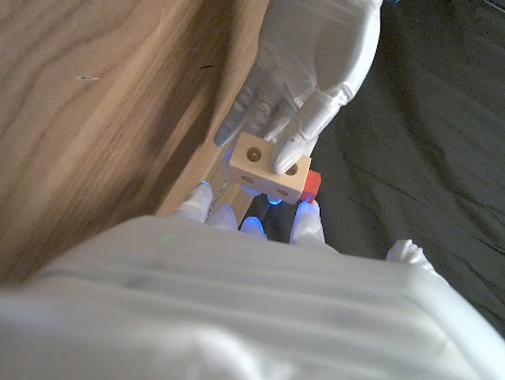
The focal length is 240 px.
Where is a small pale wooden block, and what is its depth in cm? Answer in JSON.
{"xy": [250, 172], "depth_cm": 15.7}
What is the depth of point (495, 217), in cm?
68.8
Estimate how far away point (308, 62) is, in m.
0.190
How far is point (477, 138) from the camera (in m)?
0.738
